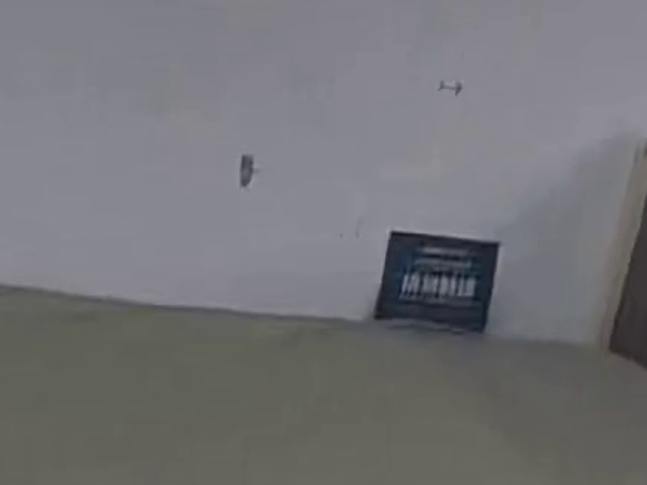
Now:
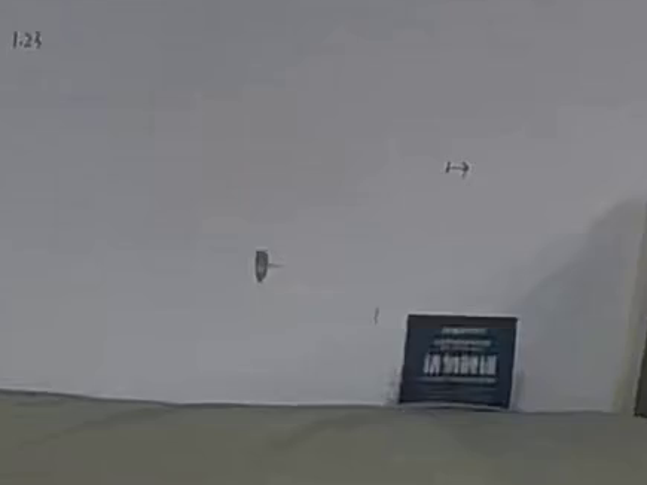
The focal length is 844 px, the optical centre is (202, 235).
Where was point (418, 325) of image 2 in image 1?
[400, 242]
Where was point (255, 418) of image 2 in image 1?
[232, 326]
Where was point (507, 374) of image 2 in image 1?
[486, 298]
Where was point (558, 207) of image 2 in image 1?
[548, 138]
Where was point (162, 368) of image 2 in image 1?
[142, 271]
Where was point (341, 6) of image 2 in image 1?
out of view
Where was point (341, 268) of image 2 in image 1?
[327, 182]
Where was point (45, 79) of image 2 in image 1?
out of view
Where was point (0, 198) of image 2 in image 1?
out of view
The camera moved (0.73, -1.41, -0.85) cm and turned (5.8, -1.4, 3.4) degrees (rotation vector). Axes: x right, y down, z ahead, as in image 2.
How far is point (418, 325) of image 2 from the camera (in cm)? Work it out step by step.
Match in image 1: (400, 242)
Lens distortion: small
With the camera's turn undone = (400, 242) rotated by (-5.8, 1.4, -3.4) degrees = (426, 316)
Parallax in y = 316 − 325 = -9 px, too small to triangulate
Depth by eye ≈ 119.7 cm
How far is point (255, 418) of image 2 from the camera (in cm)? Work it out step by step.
Match in image 1: (232, 326)
Lens distortion: small
With the camera's turn undone = (232, 326) rotated by (-5.8, 1.4, -3.4) degrees = (261, 411)
Parallax in y = 411 − 418 = -7 px, too small to triangulate
Depth by eye ≈ 106.4 cm
